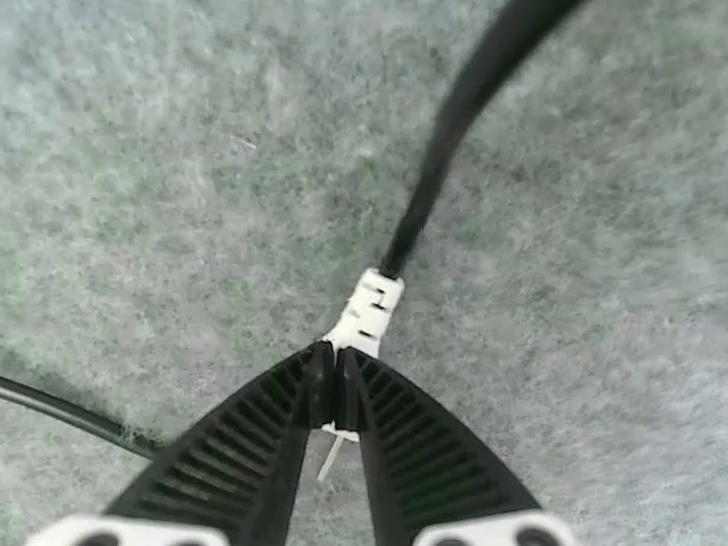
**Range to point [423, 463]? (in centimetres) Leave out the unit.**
9.1

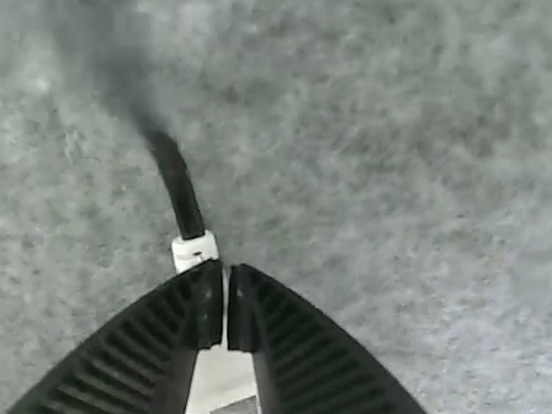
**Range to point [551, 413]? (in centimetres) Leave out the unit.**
15.2

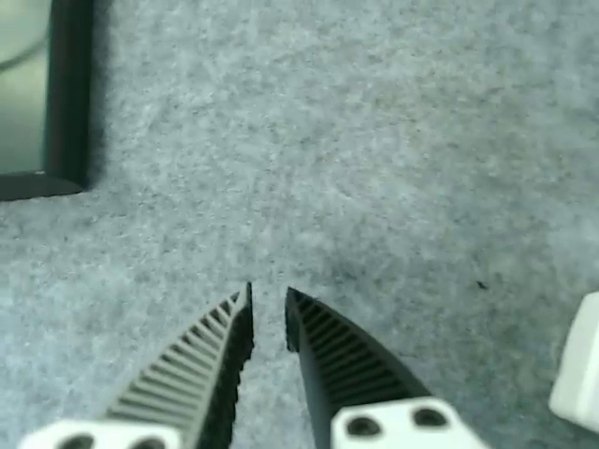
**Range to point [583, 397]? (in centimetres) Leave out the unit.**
13.5

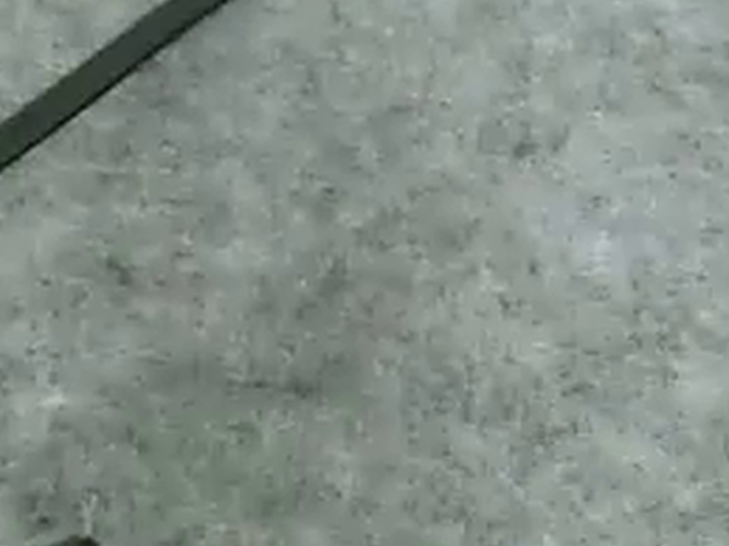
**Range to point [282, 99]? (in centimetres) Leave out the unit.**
19.9

